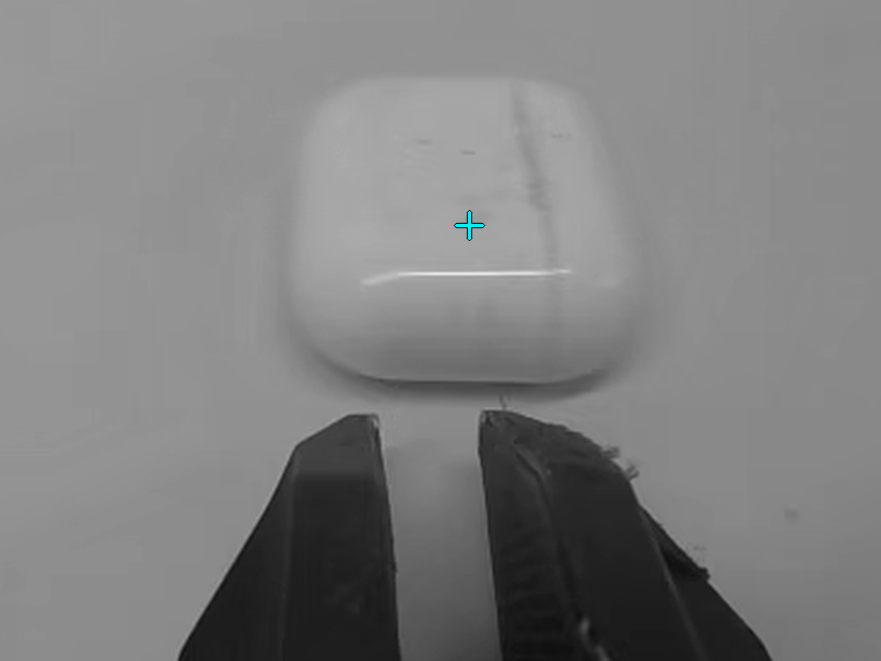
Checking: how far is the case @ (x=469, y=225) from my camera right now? About 10.8 cm.
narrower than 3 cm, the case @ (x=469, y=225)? no
